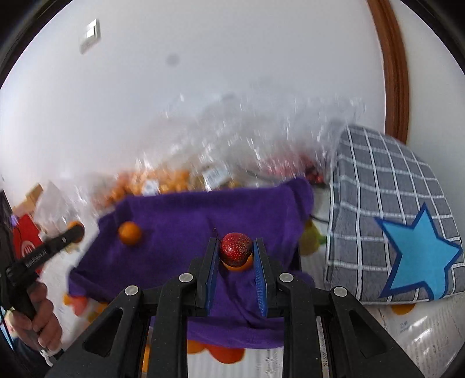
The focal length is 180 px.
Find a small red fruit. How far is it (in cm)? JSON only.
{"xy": [234, 247], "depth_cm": 11.0}
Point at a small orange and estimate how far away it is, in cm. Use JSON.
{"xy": [130, 233], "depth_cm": 24.9}
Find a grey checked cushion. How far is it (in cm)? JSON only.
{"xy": [386, 209], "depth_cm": 18.5}
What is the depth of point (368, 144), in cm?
24.8
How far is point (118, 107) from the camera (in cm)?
36.6
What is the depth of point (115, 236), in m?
0.28
